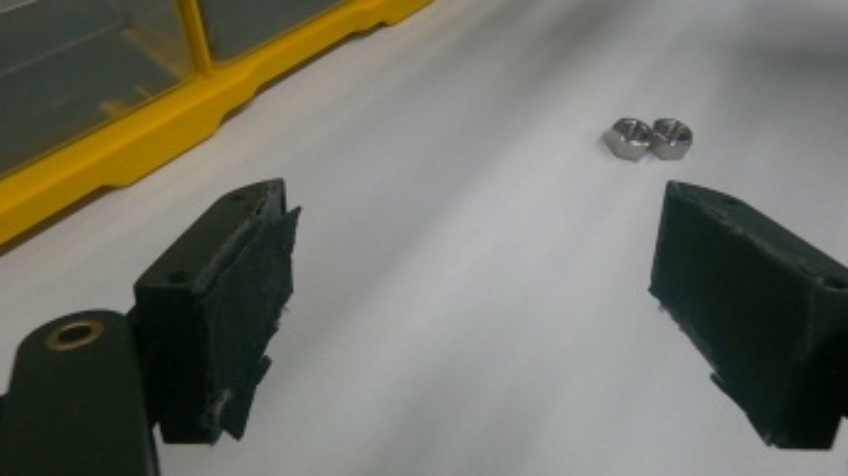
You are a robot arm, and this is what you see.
If the robot picked up the yellow drawer organizer seen at <112, 3> and carried it over to the nut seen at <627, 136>, would it move up or down in the image? Answer: Down.
Is the nut skinnier than 1.1 centimetres? Answer yes or no. Answer: No.
Given the yellow drawer organizer seen at <112, 3>, is the nut left or right of it in the image? Answer: Right.
